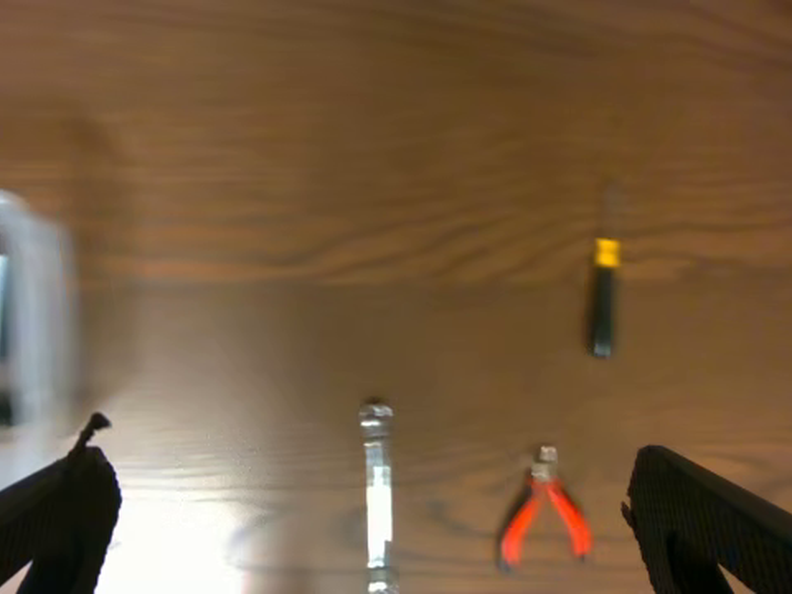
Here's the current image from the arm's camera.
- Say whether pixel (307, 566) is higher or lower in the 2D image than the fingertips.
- Lower
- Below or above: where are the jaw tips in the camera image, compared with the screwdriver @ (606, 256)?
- Below
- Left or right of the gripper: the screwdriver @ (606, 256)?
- Right
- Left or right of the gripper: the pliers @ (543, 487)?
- Right
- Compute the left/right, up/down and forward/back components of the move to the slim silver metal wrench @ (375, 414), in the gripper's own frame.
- Right: 0.4 cm, down: 19.5 cm, forward: 27.9 cm
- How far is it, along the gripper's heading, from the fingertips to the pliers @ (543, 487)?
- 27.2 cm
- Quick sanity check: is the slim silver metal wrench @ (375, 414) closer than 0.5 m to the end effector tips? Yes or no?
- Yes
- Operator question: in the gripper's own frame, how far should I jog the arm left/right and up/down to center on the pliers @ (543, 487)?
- Right: 14.7 cm, down: 26.4 cm
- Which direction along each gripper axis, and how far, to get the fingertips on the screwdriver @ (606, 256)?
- Right: 19.8 cm, down: 8.6 cm, forward: 35.2 cm
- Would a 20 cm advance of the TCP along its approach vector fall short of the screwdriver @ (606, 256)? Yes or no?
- Yes
